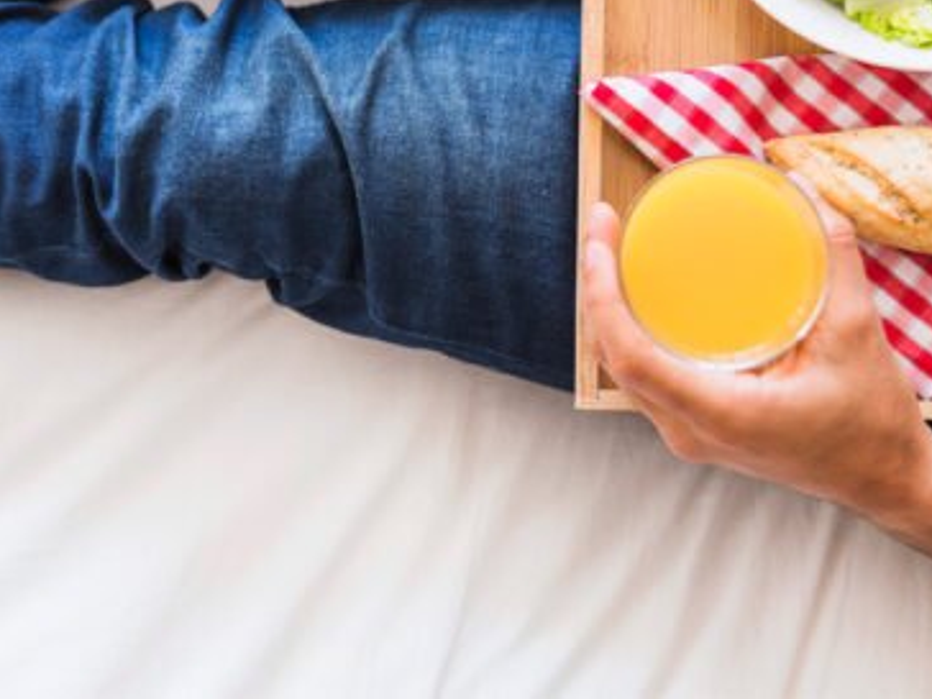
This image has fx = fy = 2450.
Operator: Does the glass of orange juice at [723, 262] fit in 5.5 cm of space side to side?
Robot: no
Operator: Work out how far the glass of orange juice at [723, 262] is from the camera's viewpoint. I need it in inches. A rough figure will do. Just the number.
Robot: 40
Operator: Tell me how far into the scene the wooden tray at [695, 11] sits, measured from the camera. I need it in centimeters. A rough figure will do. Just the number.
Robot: 108
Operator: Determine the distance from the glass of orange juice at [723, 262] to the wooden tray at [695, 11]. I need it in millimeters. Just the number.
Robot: 120
